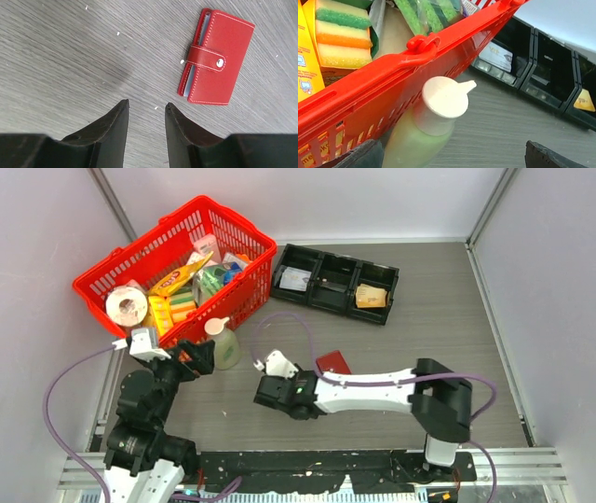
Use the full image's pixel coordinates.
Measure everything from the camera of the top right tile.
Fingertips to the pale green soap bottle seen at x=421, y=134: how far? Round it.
11 cm
